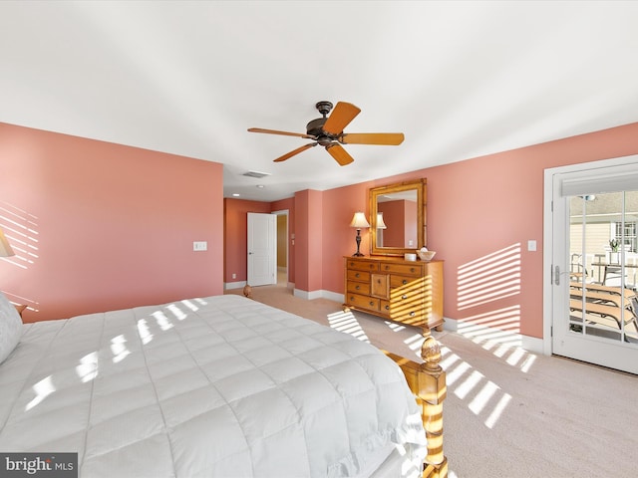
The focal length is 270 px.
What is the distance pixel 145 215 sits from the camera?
3.28m

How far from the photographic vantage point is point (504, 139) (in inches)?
114

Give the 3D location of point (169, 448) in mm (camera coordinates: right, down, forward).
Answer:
(-422, 594, 772)

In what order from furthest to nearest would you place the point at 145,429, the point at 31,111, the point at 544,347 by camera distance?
1. the point at 544,347
2. the point at 31,111
3. the point at 145,429

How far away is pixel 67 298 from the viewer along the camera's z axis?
2.84m

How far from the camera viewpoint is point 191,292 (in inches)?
142

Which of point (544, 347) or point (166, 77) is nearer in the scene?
point (166, 77)

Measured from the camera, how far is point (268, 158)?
3.59 m

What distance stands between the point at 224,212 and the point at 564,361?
6.37 m

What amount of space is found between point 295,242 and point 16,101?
4.38m

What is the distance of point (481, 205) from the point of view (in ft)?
11.3

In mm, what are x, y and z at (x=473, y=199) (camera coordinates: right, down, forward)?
(1995, -510, 3533)

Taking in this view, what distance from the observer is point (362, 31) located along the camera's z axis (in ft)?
4.82

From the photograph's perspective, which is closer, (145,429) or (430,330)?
(145,429)

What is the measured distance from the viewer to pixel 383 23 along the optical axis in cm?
141

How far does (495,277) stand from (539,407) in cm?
163

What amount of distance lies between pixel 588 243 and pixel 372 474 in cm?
313

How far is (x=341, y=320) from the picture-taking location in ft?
13.7

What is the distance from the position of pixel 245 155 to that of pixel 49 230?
7.10ft

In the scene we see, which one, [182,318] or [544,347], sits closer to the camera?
[182,318]

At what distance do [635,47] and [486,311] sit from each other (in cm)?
272

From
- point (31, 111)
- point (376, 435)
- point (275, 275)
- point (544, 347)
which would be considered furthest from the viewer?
point (275, 275)

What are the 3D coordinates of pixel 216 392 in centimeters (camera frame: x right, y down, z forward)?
(-38, 57, 101)
